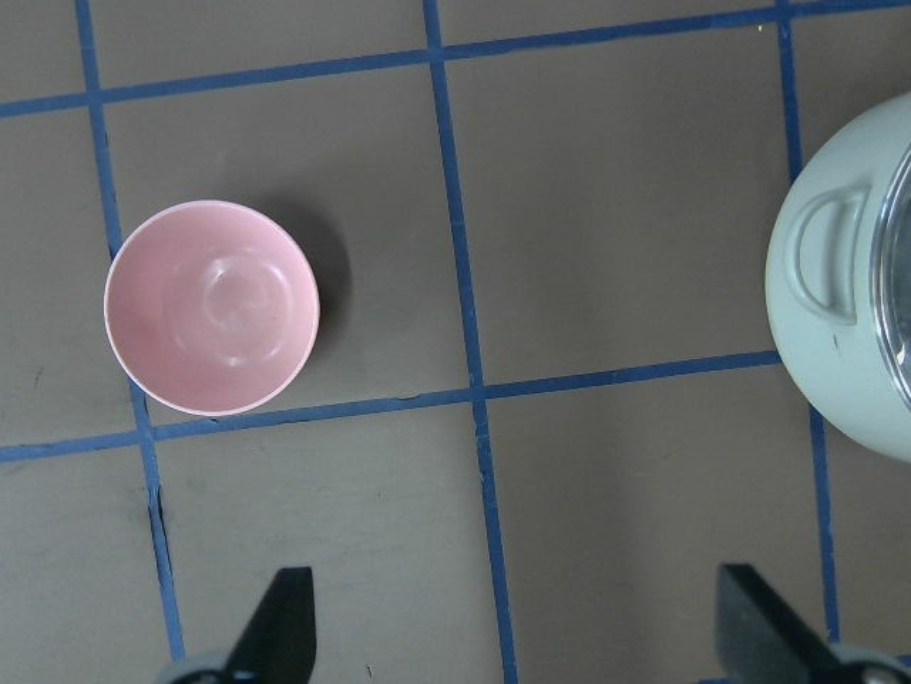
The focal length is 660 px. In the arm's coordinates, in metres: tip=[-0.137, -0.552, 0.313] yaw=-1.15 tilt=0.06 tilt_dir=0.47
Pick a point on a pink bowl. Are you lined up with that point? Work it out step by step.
Pink bowl: at (209, 291)
Spot straight below the gripper: (478, 402)
Error right in the picture ≈ -0.187 m
Error up in the picture ≈ 0.082 m
Picture right, in the arm's axes = (cos(yaw), sin(yaw)) = (cos(-1.15), sin(-1.15)) = (0.408, -0.913)
Picture up, in the arm's axes = (-sin(yaw), cos(yaw)) = (0.913, 0.408)
Move = error right * picture right + error up * picture up = -0.187 * (0.408, -0.913) + 0.082 * (0.913, 0.408) = (-0.001, 0.204) m
New position = tip + move = (-0.137, -0.552) + (-0.001, 0.204) = (-0.138, -0.348) m
Distance to move = sqrt((-0.001)^2 + 0.204^2) = 0.204 m
Lined up (within 0.02 m)? 0.204 >= 0.02, so no
